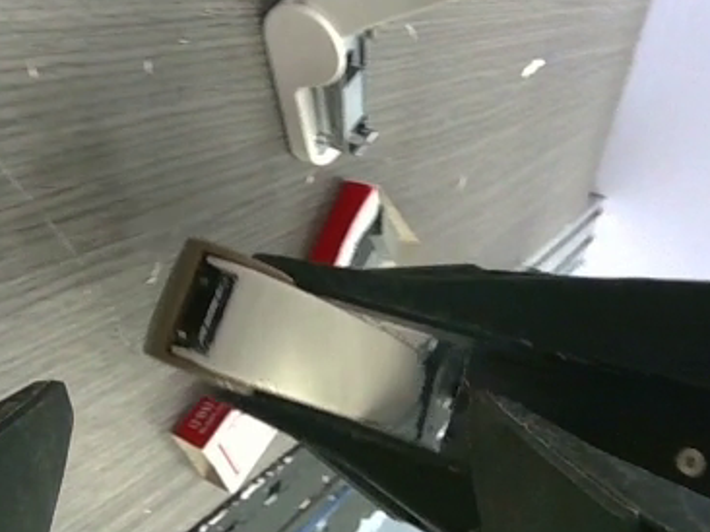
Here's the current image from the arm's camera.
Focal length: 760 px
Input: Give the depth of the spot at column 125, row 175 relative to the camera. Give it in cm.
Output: Roughly 18.9 centimeters.
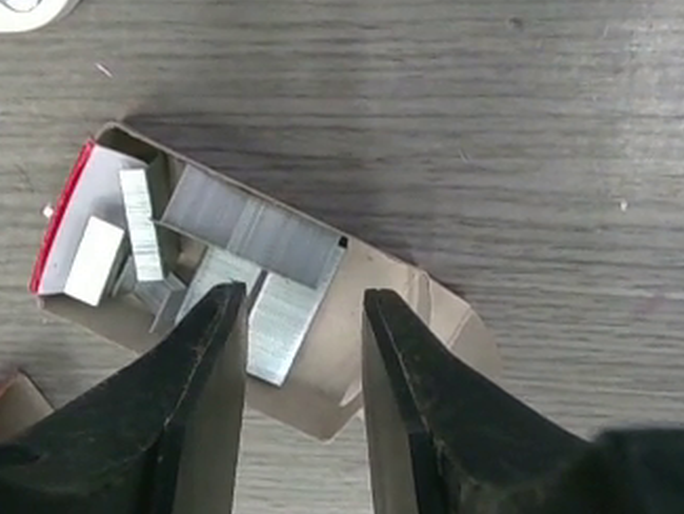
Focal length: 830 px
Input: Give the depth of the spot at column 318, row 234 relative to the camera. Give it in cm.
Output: Roughly 16.5 centimeters.
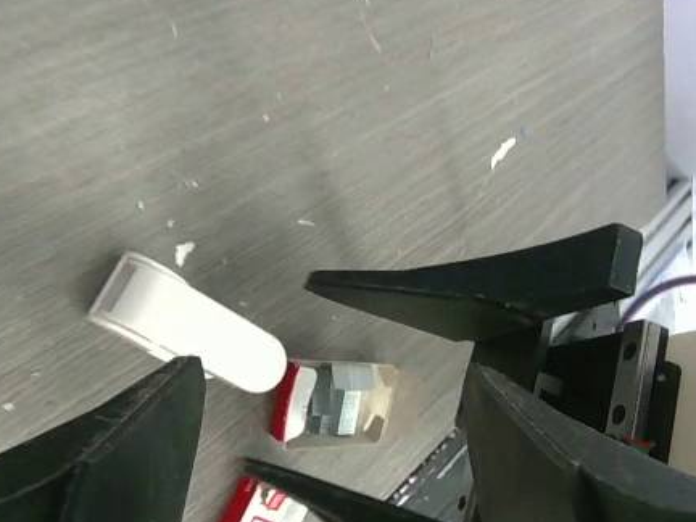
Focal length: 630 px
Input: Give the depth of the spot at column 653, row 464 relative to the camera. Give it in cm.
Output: Roughly 8.6 centimeters.
